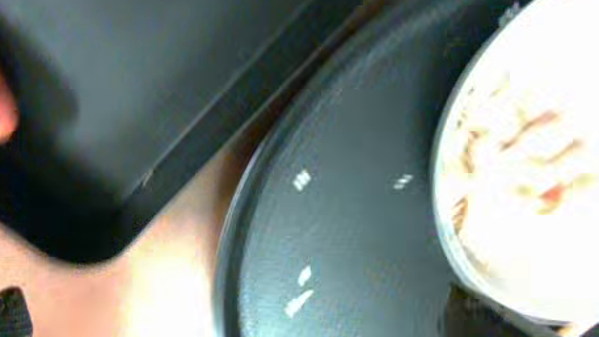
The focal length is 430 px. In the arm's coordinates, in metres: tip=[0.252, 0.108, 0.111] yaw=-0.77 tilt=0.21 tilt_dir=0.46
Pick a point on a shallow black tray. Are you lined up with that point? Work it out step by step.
Shallow black tray: at (154, 21)
Where the gripper would land: (218, 164)
Offset right in the image ≈ -0.029 m
Offset up in the image ≈ 0.068 m
Image right, in the arm's axes = (cos(yaw), sin(yaw)) = (cos(-0.77), sin(-0.77)) = (0.718, -0.696)
Image up, in the arm's axes = (-sin(yaw), cos(yaw)) = (0.696, 0.718)
Move = offset right × image right + offset up × image up = -0.029 × (0.718, -0.696) + 0.068 × (0.696, 0.718) = (0.027, 0.069) m
Target = tip + move = (0.252, 0.108) + (0.027, 0.069) = (0.279, 0.177) m
Length of the move = √(0.027² + 0.069²) = 0.074 m
Lined up (within 0.02 m)? 0.074 ≥ 0.02, so no
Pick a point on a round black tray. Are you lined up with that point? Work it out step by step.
Round black tray: at (334, 328)
Where the gripper would land: (218, 164)
Offset right in the image ≈ 0.066 m
Offset up in the image ≈ -0.099 m
Image right, in the arm's axes = (cos(yaw), sin(yaw)) = (cos(-0.77), sin(-0.77)) = (0.718, -0.696)
Image up, in the arm's axes = (-sin(yaw), cos(yaw)) = (0.696, 0.718)
Move = offset right × image right + offset up × image up = 0.066 × (0.718, -0.696) + (-0.099) × (0.696, 0.718) = (-0.022, -0.117) m
Target = tip + move = (0.252, 0.108) + (-0.022, -0.117) = (0.230, -0.009) m
Length of the move = √((-0.022)² + (-0.117)²) = 0.119 m
Lined up (within 0.02 m)? 0.119 ≥ 0.02, so no
